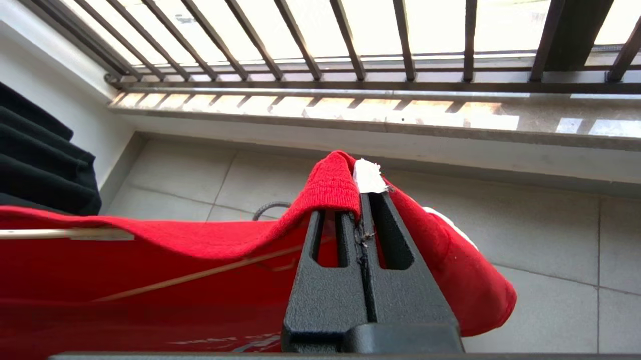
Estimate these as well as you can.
Comparing pixel (594, 107) and pixel (155, 117), the more distant object is pixel (155, 117).
As far as I can tell, pixel (145, 35) is 1007 mm from the camera.
Of the pair pixel (199, 86) and pixel (204, 32), the one farther out is pixel (199, 86).
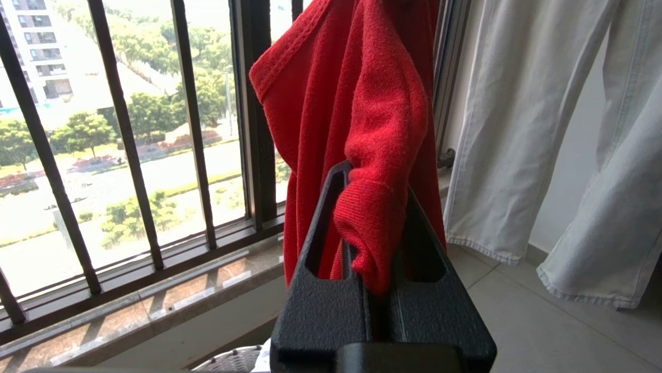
Comparing pixel (248, 211) and pixel (156, 239), the more distant object is pixel (248, 211).
As far as I can tell, pixel (253, 216) is 995 mm from the camera.
Of the pair pixel (451, 79) and pixel (223, 145), the one farther out is pixel (451, 79).
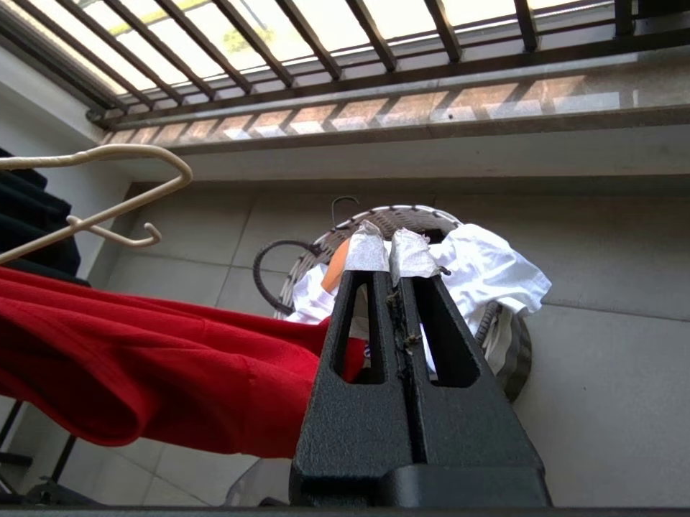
Comparing pixel (93, 86) and pixel (284, 125), the more distant object is pixel (93, 86).
As far as I can tell, pixel (112, 261) is 1726 mm from the camera.
Of the pair pixel (563, 202) and pixel (514, 118), the one farther out is pixel (563, 202).
